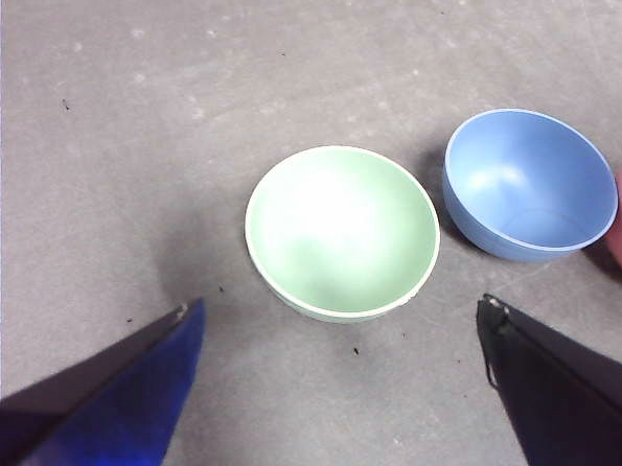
required lateral move for the blue bowl at (530,193)	Right.
fingers to the green bowl at (342,226) forward along the gripper's axis	28.8 cm.
axial distance tip to the blue bowl at (530,193)	33.1 cm.
